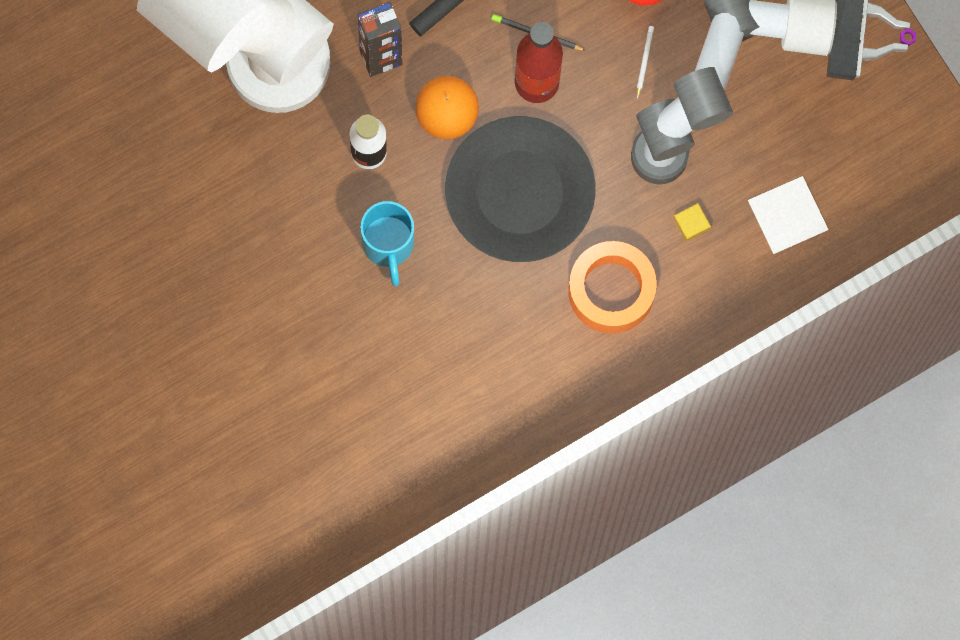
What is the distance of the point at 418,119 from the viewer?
5.237m

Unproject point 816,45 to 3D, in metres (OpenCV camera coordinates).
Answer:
(0.434, -0.354, 5.113)

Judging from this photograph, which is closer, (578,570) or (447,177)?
(447,177)

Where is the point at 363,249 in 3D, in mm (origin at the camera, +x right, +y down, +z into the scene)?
(-154, -93, 5237)

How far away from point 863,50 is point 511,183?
503 millimetres

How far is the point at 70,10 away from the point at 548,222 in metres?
0.702

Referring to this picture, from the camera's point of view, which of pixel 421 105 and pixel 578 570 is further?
pixel 578 570

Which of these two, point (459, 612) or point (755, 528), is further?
point (755, 528)

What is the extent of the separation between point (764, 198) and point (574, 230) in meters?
0.258

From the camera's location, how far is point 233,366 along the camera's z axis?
205.10 inches

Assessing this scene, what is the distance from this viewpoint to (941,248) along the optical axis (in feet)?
16.109

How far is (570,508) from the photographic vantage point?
5.188m

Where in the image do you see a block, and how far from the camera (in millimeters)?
[692,222], 5239 millimeters

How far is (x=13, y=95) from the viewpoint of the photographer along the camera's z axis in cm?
528.3

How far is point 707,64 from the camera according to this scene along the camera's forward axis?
5.056m

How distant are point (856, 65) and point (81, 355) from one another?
108.1cm

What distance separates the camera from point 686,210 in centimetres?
524.2

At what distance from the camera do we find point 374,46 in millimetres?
5159

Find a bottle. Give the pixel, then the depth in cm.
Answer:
[538, 64], 513.5 cm
